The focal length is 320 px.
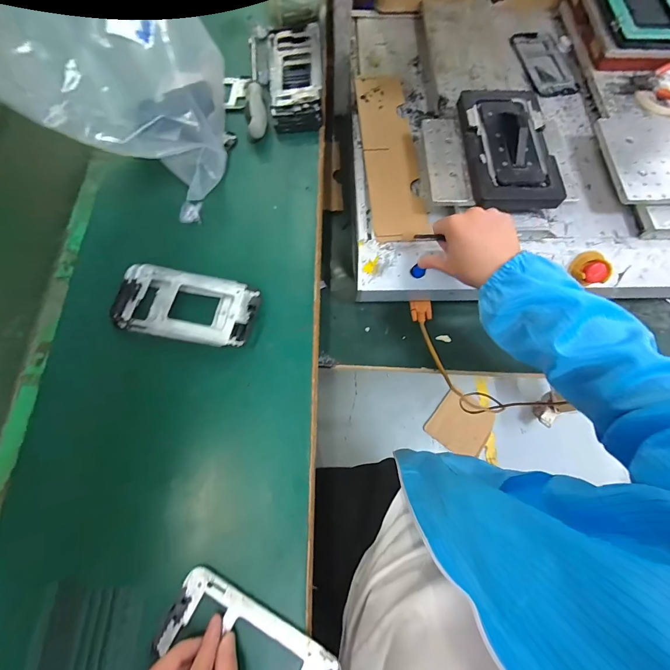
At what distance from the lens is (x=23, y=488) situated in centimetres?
34.2

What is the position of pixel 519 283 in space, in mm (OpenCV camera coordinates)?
(185, -52, 326)

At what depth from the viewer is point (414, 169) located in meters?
0.499

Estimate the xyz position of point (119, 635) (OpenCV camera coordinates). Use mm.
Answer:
(-198, 275, 297)

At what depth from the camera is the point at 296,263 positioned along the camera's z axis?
426mm

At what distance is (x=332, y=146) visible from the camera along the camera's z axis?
0.659 meters

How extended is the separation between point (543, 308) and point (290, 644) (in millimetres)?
392

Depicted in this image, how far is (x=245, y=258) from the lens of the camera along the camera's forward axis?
1.387 ft

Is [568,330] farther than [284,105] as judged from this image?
No

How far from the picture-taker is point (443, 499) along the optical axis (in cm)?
38.4

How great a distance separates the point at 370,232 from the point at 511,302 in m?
0.218

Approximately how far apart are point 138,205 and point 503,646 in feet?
1.908

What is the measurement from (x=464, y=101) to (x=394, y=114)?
0.116m

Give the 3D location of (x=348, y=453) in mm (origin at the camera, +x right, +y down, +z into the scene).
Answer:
(43, 391, 1074)

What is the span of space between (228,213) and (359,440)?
86.0 cm

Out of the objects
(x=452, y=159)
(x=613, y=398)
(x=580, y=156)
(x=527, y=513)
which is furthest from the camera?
(x=580, y=156)

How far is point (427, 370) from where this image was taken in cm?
52.7

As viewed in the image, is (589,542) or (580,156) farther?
(580,156)

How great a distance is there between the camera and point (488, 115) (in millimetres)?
456

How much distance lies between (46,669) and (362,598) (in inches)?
12.30

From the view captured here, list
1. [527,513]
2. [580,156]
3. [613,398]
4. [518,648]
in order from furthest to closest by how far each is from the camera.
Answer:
[580,156] > [613,398] > [527,513] > [518,648]

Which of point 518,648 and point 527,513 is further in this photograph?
point 527,513

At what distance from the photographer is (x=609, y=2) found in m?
0.543
